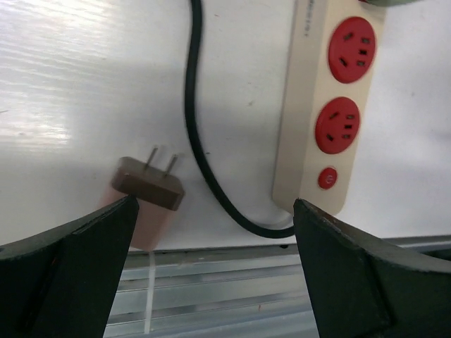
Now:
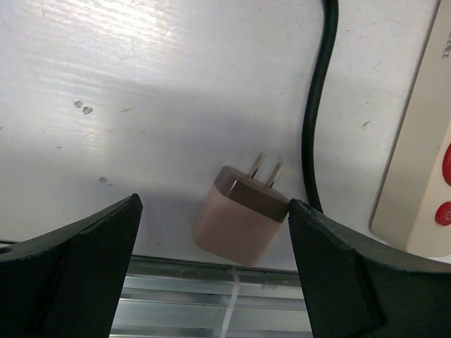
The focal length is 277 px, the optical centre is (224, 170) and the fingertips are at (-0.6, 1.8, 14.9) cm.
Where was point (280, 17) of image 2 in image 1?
[147, 8]
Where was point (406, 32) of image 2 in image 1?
[275, 15]
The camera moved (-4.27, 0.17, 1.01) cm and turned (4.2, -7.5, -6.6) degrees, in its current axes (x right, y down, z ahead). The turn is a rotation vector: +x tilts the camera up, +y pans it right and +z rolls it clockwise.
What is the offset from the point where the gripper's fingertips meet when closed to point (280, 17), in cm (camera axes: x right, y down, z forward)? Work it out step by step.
Same point in image 1: (147, 8)
Lens distortion: small
Without the rotation = (147, 8) rotated by (-4.2, 7.5, 6.6) degrees = (204, 32)
Shift in x = 204 - 280 = -76 px
Pixels from centre = 204 - 224 = -20 px
Depth = (focal length * move right - pixels from centre * move ahead) / shift = (277 * (-4.27) - (-20) * 1.01) / (-76) = (-1182.79 - (-20.2)) / (-76) = -1162.59 / (-76) = 15.3 cm
Right of the camera ≈ 3.2 cm
Down from the camera ≈ -8.6 cm
From the fingertips = (right, down, depth) - fingertips = (3.2, -8.6, 15.3) - (-0.6, 1.8, 14.9) = (3.8, -10.4, 0.4) cm
Would the fingertips close on that exact spot? no
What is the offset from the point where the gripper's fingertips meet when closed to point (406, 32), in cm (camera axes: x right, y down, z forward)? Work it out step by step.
Same point in image 1: (275, 15)
Lens distortion: small
Without the rotation = (275, 15) rotated by (-4.2, 7.5, 6.6) degrees = (328, 44)
Shift in x = 328 - 406 = -78 px
Pixels from centre = 328 - 224 = 104 px
Depth = (focal length * move right - pixels from centre * move ahead) / shift = (277 * (-4.27) - 104 * 1.01) / (-78) = (-1182.79 - 105.04) / (-78) = -1287.83 / (-78) = 16.5 cm
Right of the camera ≈ 11.0 cm
Down from the camera ≈ -8.4 cm
From the fingertips = (right, down, depth) - fingertips = (11.0, -8.4, 16.5) - (-0.6, 1.8, 14.9) = (11.6, -10.2, 1.6) cm
Would the fingertips close on that exact spot? no
